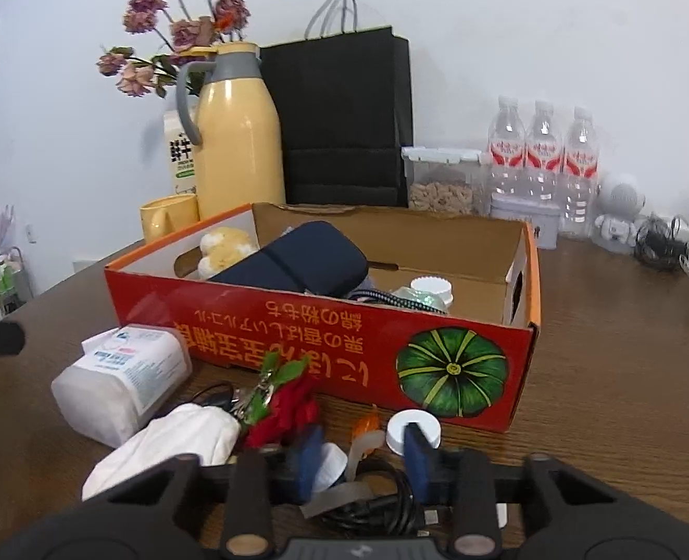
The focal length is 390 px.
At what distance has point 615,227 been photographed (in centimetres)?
52.6

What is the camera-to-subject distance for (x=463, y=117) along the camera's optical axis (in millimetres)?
613

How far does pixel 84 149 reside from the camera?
3.232 ft

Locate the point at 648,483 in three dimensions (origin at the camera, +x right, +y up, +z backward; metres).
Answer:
(0.169, -0.105, -0.142)

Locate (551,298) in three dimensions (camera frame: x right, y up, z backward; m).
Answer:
(0.212, -0.013, -0.359)

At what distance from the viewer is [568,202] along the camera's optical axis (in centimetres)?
54.7

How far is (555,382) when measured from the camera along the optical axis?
0.234 metres

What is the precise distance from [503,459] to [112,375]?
222 mm

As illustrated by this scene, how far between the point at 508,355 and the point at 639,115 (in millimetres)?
618

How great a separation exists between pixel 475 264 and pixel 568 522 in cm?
35.8

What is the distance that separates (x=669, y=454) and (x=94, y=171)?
1.371 metres

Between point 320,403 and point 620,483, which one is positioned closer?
point 620,483

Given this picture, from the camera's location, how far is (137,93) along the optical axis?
572 millimetres

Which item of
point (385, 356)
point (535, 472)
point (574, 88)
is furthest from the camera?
point (574, 88)

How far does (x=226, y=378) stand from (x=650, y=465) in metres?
0.282

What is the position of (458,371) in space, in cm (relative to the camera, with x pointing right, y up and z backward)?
(5.8, -4.6, -18.7)

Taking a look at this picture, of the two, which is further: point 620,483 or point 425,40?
point 425,40

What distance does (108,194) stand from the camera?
1.008 m

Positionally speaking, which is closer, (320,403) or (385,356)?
(385,356)

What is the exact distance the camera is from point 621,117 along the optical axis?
0.496 m

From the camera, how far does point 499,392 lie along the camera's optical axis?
18.2 cm

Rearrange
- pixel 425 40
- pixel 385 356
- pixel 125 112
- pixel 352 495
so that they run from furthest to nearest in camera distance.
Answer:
pixel 125 112, pixel 425 40, pixel 385 356, pixel 352 495

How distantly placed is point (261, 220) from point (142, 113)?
2.241ft
